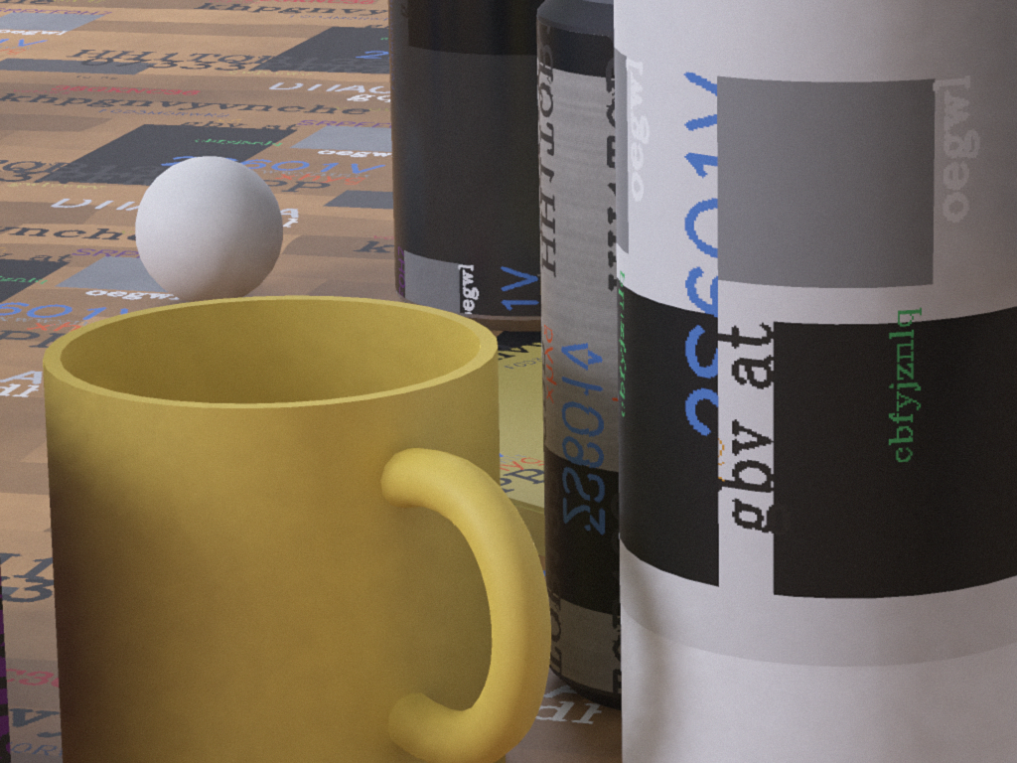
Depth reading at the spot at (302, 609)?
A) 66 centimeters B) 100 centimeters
A)
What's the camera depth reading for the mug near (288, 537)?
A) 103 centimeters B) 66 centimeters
B)
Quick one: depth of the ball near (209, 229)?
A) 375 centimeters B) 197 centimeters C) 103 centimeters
C)
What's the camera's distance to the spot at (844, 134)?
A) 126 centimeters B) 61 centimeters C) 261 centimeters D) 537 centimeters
B)
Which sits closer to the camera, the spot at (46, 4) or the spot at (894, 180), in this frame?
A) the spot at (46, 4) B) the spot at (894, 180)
B)
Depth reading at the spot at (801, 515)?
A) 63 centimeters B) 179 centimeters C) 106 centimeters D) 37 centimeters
A)
